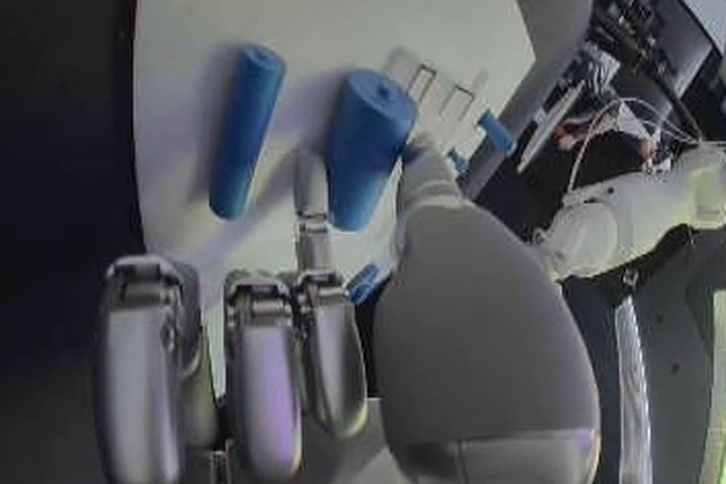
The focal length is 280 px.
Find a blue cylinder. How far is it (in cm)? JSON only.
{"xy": [255, 89], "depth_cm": 7.0}
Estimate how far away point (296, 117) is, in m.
0.108
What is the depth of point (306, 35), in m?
0.084
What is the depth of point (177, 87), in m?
0.064
